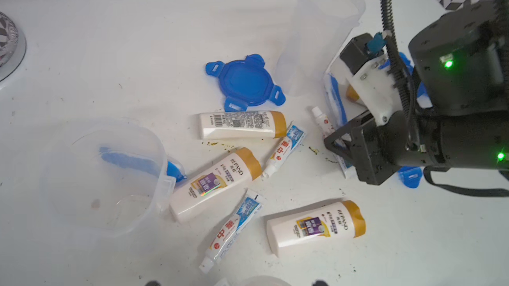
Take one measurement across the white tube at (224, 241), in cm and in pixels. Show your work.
Physical size ≈ 10.4 cm
Edge pixels: (204, 272), (257, 194)
Size in the image = √((257 − 204)² + (272 − 194)²) = 94 px
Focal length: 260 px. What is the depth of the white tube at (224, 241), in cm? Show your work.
Distance = focal length × physical size / size in the image = 260 × 10.4 / 94 = 28.8 cm
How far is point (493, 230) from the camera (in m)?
0.362
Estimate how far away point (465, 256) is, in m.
0.338
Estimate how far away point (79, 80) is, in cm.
37.8
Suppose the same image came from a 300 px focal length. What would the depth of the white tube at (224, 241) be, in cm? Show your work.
Distance = focal length × physical size / size in the image = 300 × 10.4 / 94 = 33.2 cm
